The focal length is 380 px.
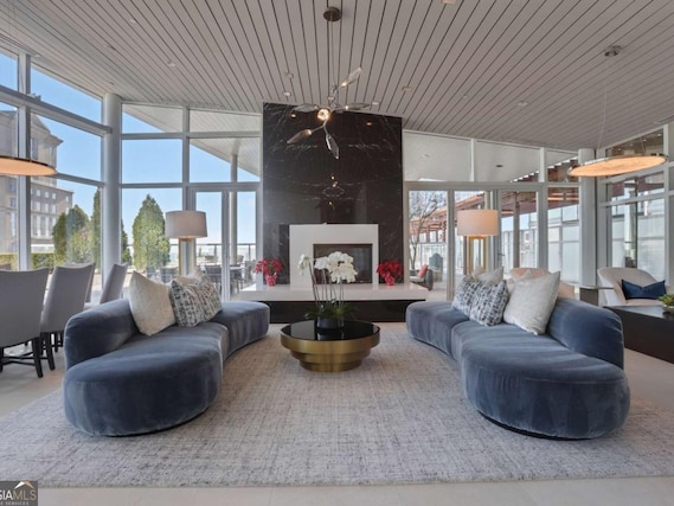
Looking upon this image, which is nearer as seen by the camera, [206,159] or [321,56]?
[321,56]

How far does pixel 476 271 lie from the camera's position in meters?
4.29

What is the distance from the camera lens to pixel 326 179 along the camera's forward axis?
651 centimetres

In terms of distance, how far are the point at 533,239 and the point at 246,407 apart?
664 cm

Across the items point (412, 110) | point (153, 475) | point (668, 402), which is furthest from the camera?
point (412, 110)

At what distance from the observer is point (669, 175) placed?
5685 millimetres

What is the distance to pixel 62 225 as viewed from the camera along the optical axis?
5983mm

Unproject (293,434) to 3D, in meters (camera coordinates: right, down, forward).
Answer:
(-0.26, 1.09, 2.28)

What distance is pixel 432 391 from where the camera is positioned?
2.93 m

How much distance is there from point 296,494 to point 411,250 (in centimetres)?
558

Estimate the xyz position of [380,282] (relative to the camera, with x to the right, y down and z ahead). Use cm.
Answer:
(75, 51, 648)

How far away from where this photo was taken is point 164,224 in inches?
276

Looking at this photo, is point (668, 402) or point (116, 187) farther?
point (116, 187)

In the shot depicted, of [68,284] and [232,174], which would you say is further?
[232,174]

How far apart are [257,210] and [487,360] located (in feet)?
17.5

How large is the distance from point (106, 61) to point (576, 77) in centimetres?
614

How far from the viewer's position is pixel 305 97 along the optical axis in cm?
599

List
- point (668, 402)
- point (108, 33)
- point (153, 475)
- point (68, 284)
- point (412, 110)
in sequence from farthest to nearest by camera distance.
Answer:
point (412, 110)
point (108, 33)
point (68, 284)
point (668, 402)
point (153, 475)

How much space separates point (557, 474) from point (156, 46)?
18.5ft

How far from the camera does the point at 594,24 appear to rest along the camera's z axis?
3.48 metres

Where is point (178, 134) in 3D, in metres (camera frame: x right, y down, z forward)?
(-2.90, -2.16, 6.94)

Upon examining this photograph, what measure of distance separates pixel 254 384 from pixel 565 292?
116 inches

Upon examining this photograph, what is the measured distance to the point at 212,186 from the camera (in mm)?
6901
